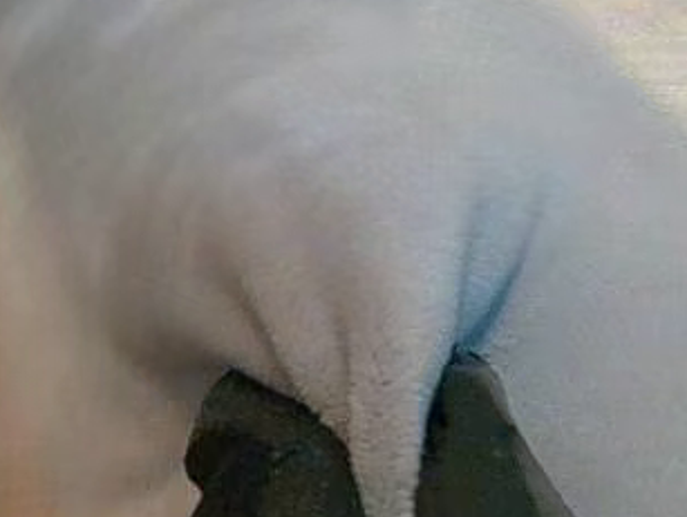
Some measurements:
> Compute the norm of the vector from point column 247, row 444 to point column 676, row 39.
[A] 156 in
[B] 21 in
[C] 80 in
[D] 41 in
[B] 21 in
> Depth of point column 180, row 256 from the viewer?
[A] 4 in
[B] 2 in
[A] 4 in
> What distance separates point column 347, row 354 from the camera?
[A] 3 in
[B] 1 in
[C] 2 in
[A] 3 in
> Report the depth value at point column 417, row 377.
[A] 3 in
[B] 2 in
[A] 3 in
